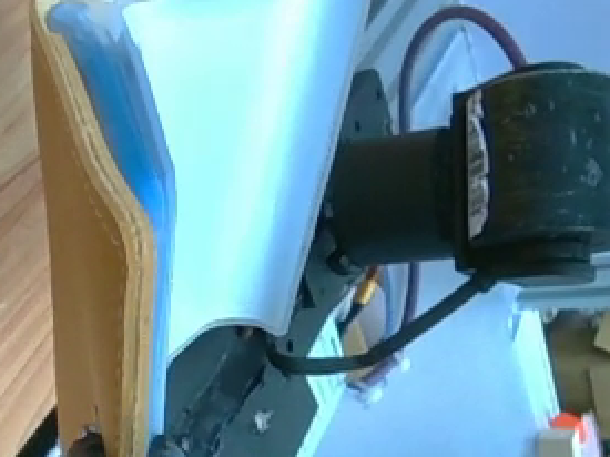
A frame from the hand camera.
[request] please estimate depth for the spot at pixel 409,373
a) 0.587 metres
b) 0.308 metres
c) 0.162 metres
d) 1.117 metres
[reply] a
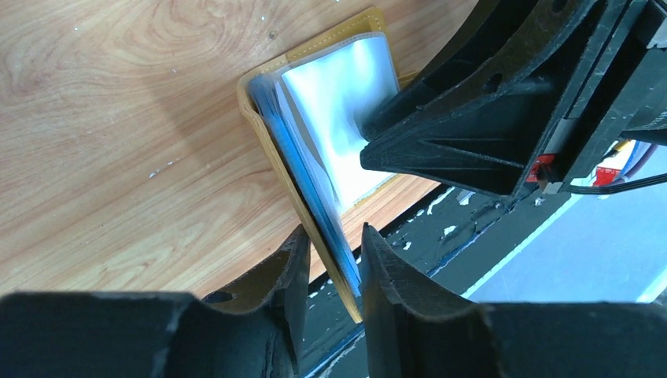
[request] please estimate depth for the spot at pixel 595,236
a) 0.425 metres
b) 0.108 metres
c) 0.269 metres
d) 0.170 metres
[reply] a
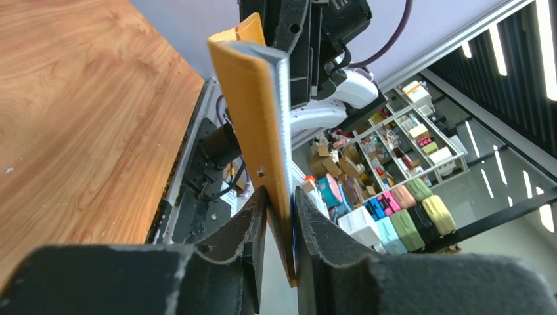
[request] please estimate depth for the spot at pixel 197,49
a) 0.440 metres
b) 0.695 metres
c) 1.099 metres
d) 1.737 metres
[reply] b
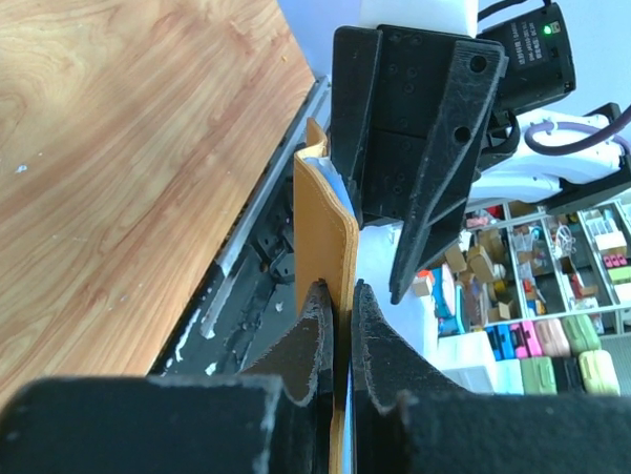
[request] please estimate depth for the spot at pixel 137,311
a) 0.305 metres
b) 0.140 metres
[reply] a
